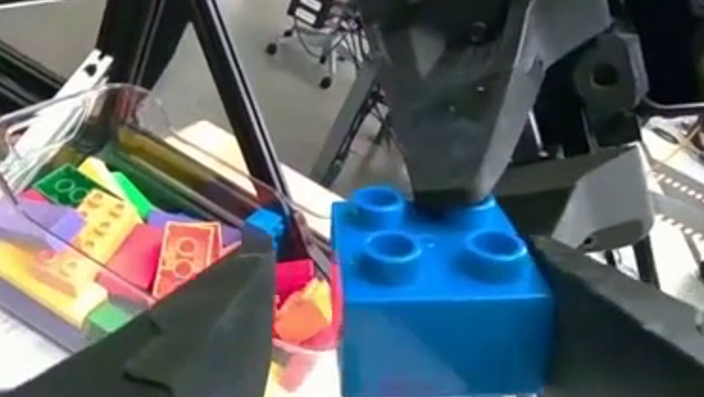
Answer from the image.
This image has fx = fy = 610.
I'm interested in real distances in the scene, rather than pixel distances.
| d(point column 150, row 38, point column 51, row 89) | 192 mm. |
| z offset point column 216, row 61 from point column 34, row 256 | 143 mm. |
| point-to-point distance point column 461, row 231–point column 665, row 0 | 119 mm. |
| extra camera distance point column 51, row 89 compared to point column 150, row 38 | 121 mm. |
